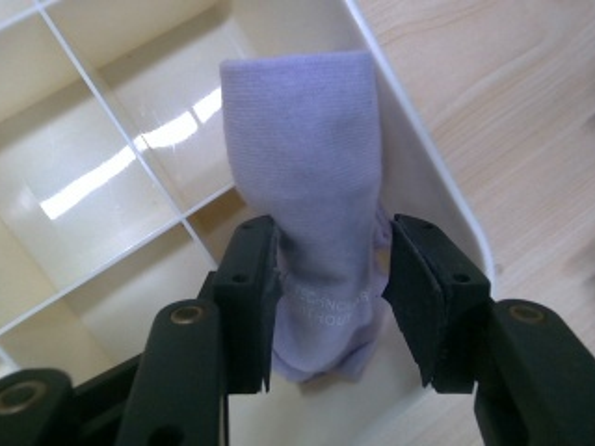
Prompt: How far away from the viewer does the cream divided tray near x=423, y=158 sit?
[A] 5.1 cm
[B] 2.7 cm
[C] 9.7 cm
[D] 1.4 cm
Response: C

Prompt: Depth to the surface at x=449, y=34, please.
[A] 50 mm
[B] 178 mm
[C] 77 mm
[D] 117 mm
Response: B

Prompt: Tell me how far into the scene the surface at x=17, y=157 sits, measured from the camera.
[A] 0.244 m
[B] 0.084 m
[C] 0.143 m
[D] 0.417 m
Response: C

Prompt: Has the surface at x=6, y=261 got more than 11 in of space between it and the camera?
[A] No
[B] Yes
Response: A

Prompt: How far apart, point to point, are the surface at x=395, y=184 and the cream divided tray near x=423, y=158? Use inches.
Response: 0.6 in.

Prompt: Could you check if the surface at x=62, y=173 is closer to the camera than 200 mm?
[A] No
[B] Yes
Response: B

